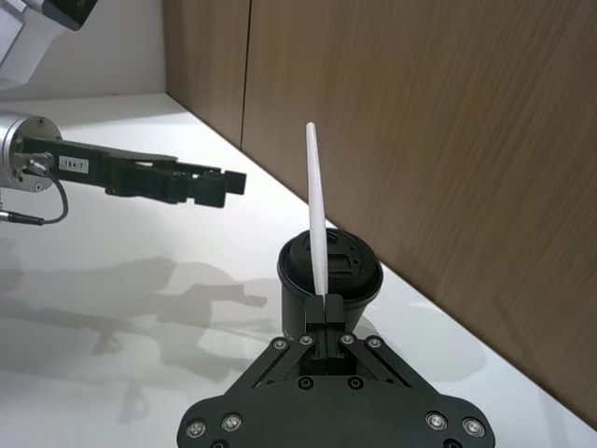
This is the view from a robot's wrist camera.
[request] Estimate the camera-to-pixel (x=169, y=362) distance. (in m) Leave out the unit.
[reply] 0.320
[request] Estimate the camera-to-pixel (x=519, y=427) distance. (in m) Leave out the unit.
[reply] 0.317
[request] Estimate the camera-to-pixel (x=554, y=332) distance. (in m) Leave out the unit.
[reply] 0.330
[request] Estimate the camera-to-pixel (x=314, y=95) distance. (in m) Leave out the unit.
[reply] 0.494
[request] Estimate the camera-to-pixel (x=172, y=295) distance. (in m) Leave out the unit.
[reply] 0.380
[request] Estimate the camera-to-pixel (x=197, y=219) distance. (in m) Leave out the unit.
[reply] 0.491
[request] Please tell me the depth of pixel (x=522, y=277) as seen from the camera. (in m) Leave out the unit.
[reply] 0.339
